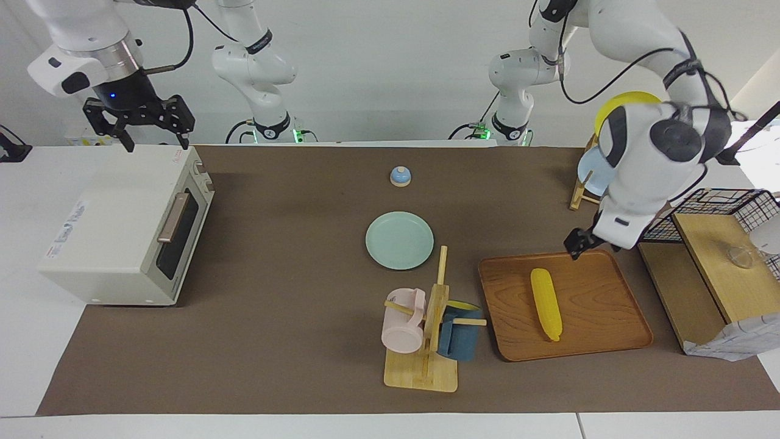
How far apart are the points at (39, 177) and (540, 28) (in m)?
1.528
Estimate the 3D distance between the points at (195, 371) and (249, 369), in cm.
11.7
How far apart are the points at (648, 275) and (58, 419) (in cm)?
139.8
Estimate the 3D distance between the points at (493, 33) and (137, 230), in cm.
149.4
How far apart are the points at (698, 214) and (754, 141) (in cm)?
59.2
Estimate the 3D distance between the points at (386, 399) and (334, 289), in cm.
28.6
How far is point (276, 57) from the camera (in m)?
1.066
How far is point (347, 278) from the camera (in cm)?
96.5
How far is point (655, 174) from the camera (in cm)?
57.5
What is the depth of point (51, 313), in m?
0.897
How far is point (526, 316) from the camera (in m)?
0.905
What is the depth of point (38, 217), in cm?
105.2
